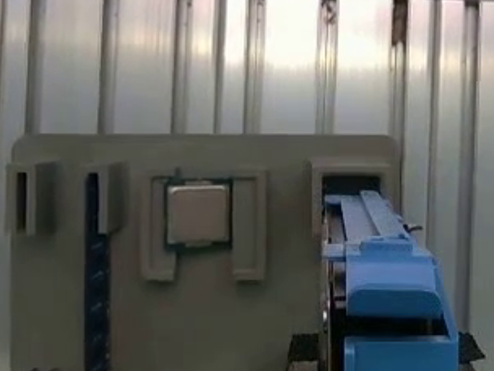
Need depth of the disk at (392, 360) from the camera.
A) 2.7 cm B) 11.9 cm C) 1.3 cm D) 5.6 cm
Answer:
B
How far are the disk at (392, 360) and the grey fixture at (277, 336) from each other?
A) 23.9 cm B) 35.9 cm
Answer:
A
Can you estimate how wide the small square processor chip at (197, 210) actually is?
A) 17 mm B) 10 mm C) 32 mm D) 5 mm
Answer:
C
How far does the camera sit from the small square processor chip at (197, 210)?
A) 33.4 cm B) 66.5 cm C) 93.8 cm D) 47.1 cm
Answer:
A
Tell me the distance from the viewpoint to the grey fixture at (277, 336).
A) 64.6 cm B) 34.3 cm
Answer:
B
